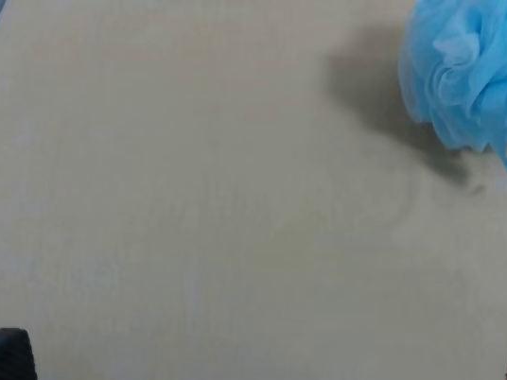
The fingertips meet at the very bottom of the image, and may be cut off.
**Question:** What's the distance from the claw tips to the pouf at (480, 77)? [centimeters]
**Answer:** The distance from the fingertips to the pouf at (480, 77) is 33.7 cm.

